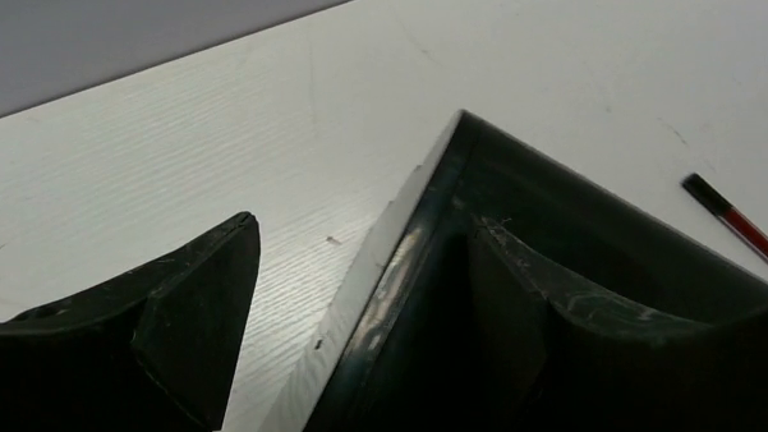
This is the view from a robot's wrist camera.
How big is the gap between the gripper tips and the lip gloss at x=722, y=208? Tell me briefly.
Measured at the fingertips, my distance to the lip gloss at x=722, y=208 is 38.1 cm.

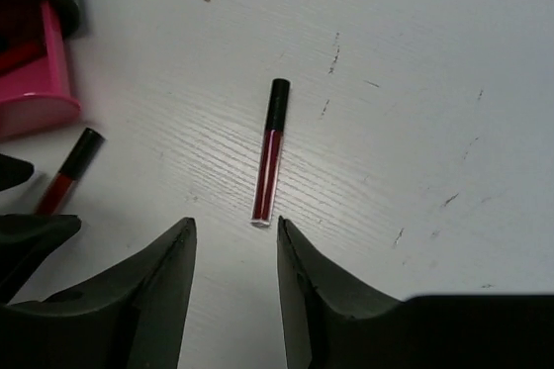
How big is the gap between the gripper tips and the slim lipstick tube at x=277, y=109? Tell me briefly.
Measured at the fingertips, my distance to the slim lipstick tube at x=277, y=109 is 14.4 cm.

